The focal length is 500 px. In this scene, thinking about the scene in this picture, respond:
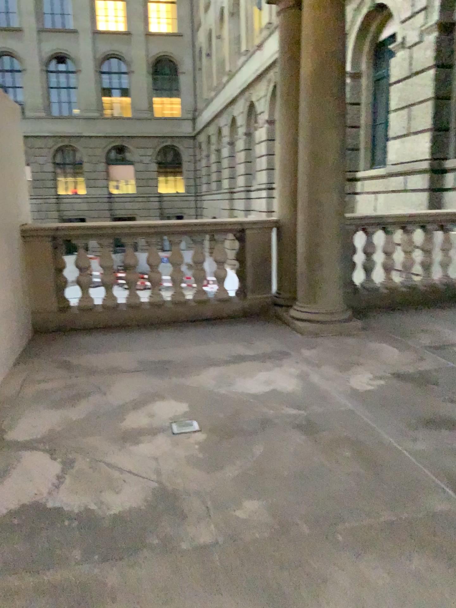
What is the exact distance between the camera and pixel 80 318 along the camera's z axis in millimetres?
4742

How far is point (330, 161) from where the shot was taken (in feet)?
13.9

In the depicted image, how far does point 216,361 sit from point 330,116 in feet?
7.27

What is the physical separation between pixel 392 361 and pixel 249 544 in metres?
2.31

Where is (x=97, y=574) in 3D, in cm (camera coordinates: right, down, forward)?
(-42, 90, 164)

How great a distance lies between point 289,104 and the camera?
189 inches

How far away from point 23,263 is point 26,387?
1390 millimetres

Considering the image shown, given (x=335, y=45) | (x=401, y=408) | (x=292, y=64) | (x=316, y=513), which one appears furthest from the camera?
(x=292, y=64)

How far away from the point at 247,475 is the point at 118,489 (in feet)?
1.82

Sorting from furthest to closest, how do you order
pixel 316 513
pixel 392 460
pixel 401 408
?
pixel 401 408 → pixel 392 460 → pixel 316 513

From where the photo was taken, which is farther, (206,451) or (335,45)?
(335,45)

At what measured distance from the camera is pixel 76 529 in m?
1.87

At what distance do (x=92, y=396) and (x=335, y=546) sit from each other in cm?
191

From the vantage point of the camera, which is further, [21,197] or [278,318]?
[278,318]

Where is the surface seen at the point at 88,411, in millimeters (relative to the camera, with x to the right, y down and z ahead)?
(-819, 668, 2969)

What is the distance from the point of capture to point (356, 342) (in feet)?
13.8

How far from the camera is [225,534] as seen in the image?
1.83m

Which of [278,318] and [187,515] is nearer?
[187,515]

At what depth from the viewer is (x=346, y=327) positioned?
4582 mm

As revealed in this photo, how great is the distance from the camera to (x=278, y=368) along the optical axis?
144 inches

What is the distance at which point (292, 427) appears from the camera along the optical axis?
2693 mm

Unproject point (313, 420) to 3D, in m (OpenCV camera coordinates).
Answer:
(0.48, 0.68, 2.77)

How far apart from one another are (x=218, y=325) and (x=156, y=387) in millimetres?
1597
